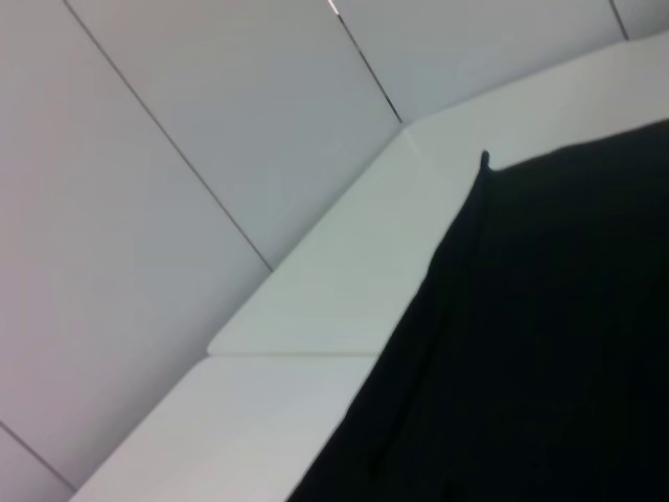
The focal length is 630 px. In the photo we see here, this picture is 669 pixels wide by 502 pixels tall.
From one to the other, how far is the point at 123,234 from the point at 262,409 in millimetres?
346

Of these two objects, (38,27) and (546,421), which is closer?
(546,421)

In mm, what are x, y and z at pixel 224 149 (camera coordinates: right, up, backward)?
(-171, 153, -933)

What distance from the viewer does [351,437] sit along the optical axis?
49.7cm

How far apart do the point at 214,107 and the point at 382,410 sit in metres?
0.58

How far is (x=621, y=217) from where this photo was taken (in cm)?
53.7

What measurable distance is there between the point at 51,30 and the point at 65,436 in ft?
1.65

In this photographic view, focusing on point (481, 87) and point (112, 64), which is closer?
point (112, 64)

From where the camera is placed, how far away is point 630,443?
13.97 inches

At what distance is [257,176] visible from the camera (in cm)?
96.8

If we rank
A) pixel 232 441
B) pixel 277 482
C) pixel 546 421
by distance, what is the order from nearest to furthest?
pixel 546 421 < pixel 277 482 < pixel 232 441

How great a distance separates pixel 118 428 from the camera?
832 millimetres

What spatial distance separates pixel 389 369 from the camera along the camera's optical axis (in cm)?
54.3

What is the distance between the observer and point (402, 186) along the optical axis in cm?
92.3

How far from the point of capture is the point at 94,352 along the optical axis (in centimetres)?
81.4

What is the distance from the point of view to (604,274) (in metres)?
0.49

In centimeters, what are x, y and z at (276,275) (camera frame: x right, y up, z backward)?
(-9.4, -3.3, -92.7)

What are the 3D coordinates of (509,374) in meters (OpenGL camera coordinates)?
(0.121, -0.087, -0.458)

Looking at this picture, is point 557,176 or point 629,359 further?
point 557,176

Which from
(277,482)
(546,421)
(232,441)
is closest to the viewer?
(546,421)

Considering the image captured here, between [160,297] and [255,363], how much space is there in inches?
8.55

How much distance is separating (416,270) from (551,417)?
0.29m

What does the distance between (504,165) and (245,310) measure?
0.40 m
